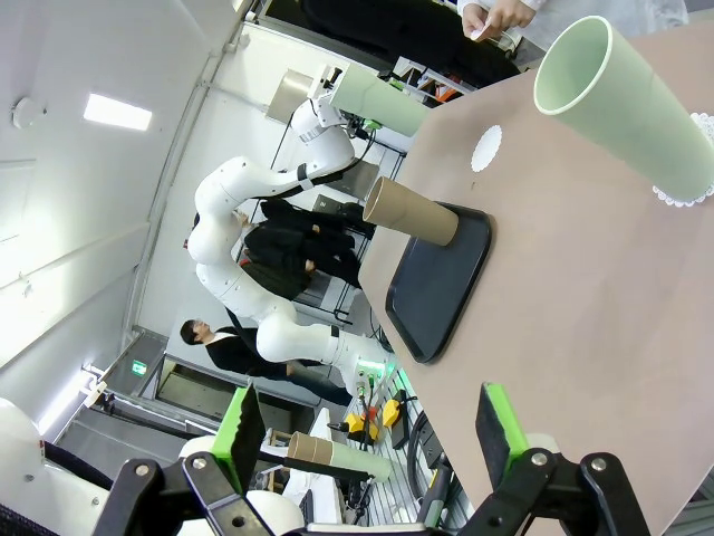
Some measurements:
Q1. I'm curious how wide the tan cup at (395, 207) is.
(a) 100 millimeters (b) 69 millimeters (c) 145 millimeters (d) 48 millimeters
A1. (b)

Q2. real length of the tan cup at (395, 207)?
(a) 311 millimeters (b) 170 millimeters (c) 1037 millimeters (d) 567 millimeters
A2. (b)

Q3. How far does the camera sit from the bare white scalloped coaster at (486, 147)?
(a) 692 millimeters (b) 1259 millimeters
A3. (a)

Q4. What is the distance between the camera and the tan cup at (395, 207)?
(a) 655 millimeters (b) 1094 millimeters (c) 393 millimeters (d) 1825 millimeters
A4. (a)

